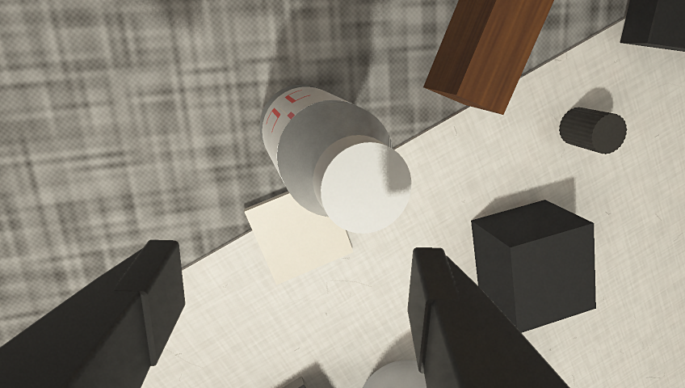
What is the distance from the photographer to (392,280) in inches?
12.53

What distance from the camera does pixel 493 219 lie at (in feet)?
1.03

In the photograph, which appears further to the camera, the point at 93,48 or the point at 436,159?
the point at 436,159

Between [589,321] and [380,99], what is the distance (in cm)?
22.3

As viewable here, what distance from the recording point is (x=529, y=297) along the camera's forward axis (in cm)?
29.1

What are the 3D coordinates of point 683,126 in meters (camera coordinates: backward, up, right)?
(-0.339, 0.044, 0.223)

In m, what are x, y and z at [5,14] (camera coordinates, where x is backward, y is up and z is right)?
(-0.234, 0.081, -0.152)

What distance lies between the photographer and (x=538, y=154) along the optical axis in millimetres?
318

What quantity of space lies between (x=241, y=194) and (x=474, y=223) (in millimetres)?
140

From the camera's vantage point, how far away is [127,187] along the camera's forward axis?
26.8cm

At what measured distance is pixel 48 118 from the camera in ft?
0.82

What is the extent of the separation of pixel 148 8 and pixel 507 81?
17.7 centimetres

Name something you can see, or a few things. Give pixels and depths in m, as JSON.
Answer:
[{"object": "bottle", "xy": [335, 158], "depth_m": 0.159}, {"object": "block", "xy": [486, 51], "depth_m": 0.250}, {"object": "tile", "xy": [295, 237], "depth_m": 0.290}, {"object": "cap", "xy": [593, 129], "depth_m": 0.288}]

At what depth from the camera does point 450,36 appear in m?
0.28

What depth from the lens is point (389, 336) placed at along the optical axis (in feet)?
1.08

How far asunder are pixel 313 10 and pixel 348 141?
0.13m

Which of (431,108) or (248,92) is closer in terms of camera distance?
(248,92)

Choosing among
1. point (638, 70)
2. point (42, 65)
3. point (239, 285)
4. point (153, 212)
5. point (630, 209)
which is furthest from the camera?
point (630, 209)
